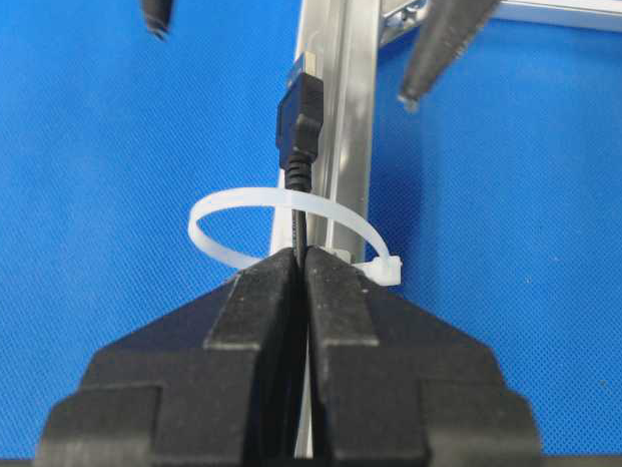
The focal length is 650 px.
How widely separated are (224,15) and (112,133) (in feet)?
0.238

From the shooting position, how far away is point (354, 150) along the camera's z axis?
0.218 meters

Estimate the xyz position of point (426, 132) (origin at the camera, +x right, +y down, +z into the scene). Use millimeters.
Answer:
(44, -38, 250)

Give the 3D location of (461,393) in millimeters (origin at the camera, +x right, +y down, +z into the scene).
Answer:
(17, 18, 75)

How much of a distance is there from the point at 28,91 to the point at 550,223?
7.97 inches

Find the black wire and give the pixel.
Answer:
[299,220]

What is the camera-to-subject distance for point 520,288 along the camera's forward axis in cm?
22.2

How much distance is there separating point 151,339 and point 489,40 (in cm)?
22.9

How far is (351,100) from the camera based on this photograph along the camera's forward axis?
22.8 centimetres

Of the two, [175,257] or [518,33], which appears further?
[518,33]

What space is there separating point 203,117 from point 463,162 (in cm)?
9.9

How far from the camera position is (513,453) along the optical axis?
67mm

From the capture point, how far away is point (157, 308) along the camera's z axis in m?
0.213

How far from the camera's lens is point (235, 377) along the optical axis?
76 mm

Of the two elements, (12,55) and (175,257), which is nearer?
(175,257)

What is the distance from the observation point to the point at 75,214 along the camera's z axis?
0.227m

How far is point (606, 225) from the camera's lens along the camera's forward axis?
0.770ft

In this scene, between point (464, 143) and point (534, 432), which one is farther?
point (464, 143)
